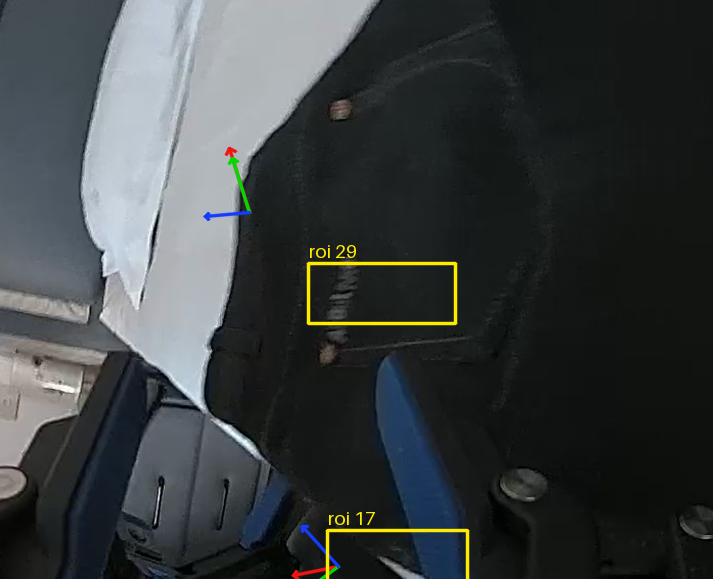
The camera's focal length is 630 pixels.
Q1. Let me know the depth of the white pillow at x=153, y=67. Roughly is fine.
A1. ~1.1 m

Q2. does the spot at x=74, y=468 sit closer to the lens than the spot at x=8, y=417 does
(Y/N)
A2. Y

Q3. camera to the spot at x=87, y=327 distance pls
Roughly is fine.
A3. ~1.4 m

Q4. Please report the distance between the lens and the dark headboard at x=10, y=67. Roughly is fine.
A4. ~1.3 m

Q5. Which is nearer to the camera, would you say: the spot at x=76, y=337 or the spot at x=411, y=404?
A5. the spot at x=411, y=404

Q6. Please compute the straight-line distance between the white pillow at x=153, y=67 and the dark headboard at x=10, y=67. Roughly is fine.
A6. ~0.5 m

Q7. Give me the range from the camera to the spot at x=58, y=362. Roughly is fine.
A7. ~1.4 m

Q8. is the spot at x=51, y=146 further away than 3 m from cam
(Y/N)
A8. N

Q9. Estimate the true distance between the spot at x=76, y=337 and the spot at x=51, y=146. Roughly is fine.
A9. ~0.5 m

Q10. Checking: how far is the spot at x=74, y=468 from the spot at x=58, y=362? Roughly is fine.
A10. ~1.5 m

